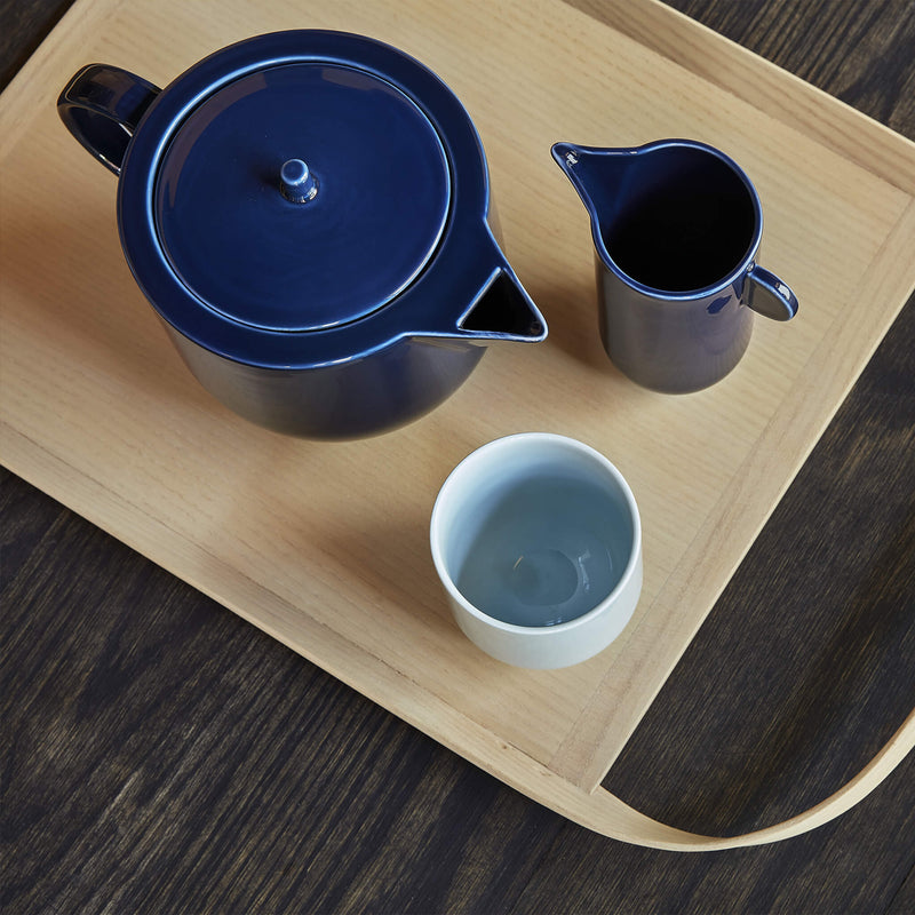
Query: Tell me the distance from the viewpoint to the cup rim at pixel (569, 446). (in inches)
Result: 25.7 inches
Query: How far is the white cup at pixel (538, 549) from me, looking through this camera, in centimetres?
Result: 71.0 centimetres
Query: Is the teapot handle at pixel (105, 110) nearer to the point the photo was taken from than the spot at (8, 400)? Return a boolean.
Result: true
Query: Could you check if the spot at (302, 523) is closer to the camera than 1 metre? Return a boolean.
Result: true
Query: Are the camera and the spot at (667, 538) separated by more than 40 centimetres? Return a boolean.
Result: true
